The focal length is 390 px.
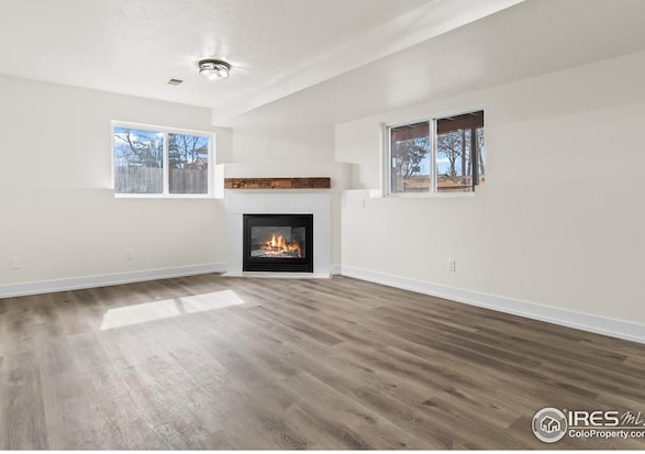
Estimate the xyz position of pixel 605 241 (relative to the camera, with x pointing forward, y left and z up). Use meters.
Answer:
(3.23, -2.33, -0.12)

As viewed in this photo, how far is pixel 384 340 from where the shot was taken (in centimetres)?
300

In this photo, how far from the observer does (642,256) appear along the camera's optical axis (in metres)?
3.06

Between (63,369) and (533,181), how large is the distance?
4.05 m

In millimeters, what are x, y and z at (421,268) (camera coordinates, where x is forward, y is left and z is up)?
(4646, -1181, -499)

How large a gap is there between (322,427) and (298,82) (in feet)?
10.7

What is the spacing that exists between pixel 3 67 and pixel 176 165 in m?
2.17

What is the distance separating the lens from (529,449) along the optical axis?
1673 millimetres

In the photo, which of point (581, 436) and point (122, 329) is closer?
point (581, 436)

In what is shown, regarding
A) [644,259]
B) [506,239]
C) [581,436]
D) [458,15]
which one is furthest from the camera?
[506,239]

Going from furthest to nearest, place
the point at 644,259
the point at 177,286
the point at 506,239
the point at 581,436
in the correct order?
the point at 177,286
the point at 506,239
the point at 644,259
the point at 581,436

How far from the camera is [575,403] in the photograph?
2.07 m

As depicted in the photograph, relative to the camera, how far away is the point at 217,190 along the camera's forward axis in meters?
5.90

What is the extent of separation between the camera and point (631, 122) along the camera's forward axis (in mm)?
3093

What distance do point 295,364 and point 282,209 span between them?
3.40 metres

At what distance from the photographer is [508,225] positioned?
12.6ft

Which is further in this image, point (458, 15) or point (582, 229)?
point (582, 229)

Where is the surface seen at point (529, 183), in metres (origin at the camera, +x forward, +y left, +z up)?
(3.69, -1.95, 0.42)

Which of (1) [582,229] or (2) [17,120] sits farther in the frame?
(2) [17,120]

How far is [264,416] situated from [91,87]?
4.54 m

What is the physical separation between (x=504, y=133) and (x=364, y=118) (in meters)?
2.01

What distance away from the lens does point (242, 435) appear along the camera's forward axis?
1.73 metres

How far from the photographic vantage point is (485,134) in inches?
159
